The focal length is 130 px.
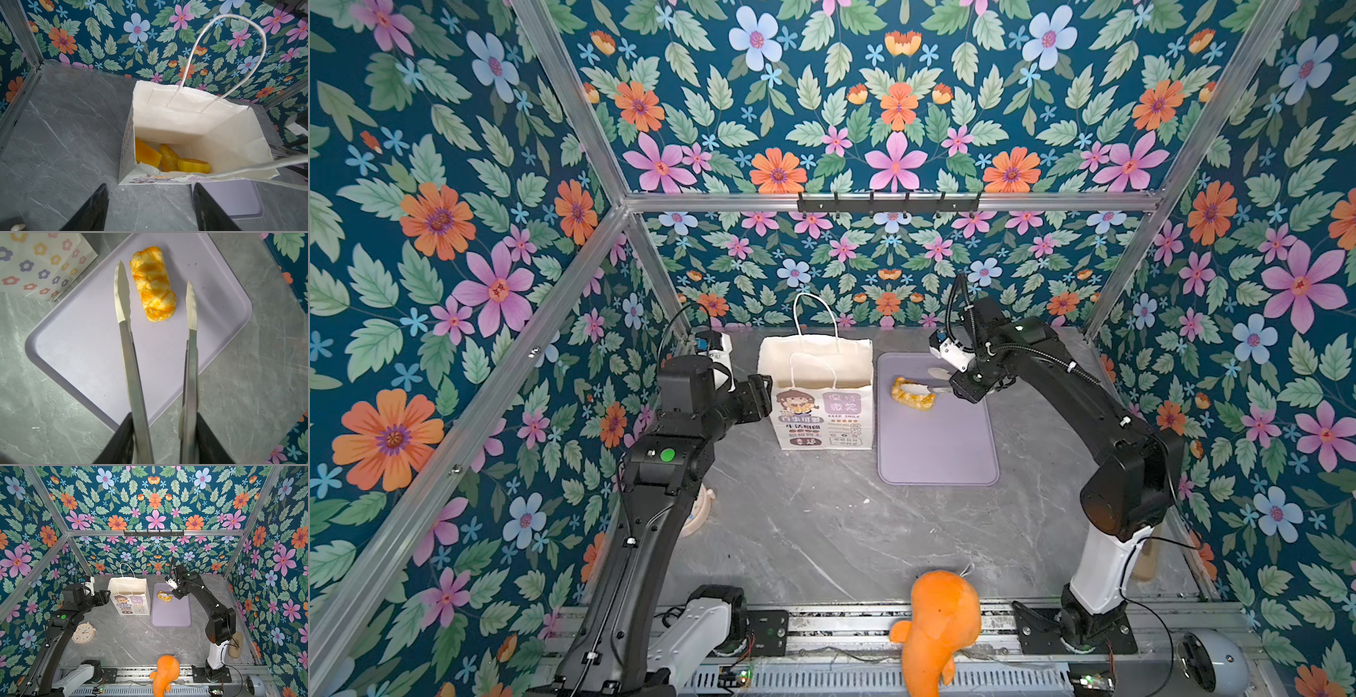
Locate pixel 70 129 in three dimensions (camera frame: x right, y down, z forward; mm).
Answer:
(-251, 38, 384)

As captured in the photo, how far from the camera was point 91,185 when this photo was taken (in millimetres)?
334

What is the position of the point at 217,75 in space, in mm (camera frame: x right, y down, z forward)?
(298, -177, 618)

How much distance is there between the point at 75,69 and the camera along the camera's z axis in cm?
49.5

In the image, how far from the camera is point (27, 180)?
0.30 meters

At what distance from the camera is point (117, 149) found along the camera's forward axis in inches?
15.64

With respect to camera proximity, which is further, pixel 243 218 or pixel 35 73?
pixel 35 73

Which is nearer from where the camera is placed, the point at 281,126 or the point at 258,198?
the point at 258,198

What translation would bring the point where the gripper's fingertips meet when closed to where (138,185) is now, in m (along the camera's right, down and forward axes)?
(-0.044, 0.136, 0.274)

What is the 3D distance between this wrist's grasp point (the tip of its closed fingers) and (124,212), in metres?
0.30

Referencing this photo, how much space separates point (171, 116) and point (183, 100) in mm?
53

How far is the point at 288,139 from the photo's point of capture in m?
0.71

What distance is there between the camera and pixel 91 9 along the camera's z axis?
1.264 ft

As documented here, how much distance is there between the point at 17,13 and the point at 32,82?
0.19m

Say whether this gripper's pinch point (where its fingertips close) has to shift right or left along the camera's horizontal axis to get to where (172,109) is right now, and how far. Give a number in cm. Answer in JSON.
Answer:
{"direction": "right", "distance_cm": 3.8}

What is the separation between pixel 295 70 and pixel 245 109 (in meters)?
0.64

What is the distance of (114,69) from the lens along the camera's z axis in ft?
1.82

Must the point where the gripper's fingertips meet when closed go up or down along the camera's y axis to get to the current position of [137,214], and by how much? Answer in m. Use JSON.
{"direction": "down", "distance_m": 0.190}

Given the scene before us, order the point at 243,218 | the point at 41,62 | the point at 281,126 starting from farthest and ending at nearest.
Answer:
the point at 281,126, the point at 41,62, the point at 243,218

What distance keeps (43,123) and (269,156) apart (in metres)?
0.53

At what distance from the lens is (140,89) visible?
0.19 meters

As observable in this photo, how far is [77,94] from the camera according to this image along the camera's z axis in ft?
1.47

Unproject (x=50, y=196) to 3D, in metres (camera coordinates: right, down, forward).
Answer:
(-0.245, 0.178, 0.298)

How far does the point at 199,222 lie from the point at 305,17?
0.70 metres

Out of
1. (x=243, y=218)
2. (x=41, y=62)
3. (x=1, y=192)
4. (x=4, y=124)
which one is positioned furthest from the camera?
(x=41, y=62)

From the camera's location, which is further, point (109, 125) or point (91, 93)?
point (91, 93)

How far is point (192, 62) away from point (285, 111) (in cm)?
62.7
